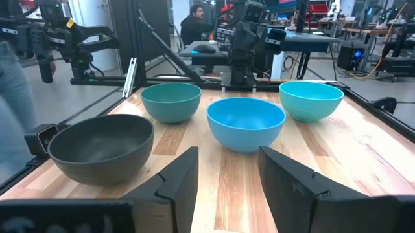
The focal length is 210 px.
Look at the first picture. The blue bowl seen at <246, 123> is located 37.6 cm from the end effector's fingertips.
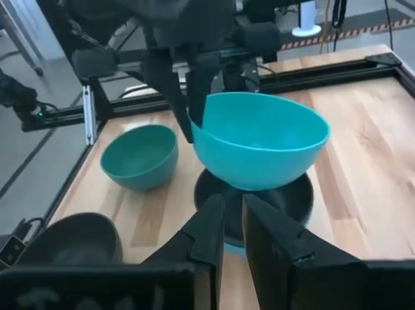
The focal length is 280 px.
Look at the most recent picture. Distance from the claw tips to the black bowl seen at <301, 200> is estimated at 28.0 cm.
